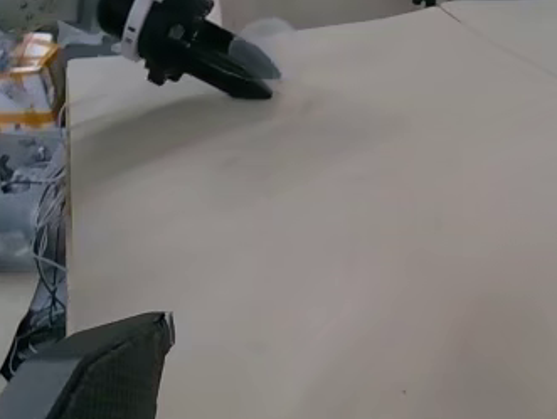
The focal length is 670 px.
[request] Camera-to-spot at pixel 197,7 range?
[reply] 50.7 cm
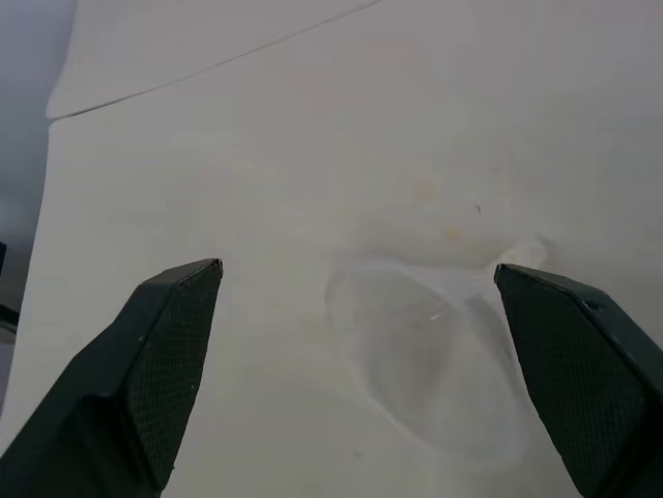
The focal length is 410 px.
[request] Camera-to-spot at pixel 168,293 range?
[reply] 7.2 cm
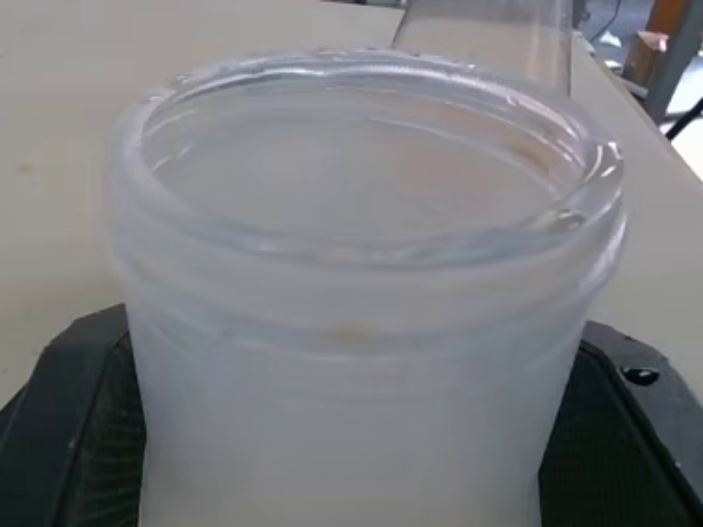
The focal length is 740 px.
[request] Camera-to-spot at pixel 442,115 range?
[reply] 9.5 cm
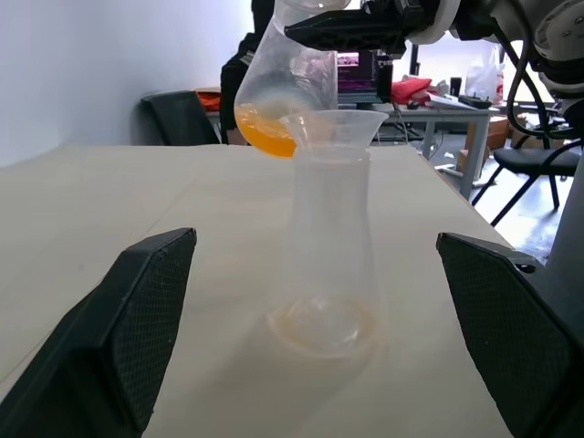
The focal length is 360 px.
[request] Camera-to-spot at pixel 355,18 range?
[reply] 24.4 cm
